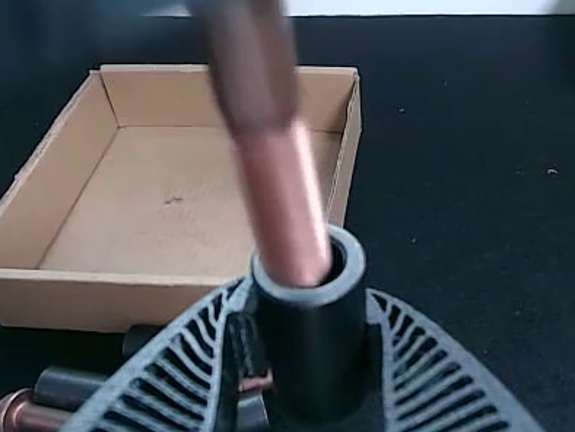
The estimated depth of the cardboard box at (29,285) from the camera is 30.3 cm.
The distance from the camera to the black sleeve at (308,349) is 11.6 cm.
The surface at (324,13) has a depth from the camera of 45.9 cm.
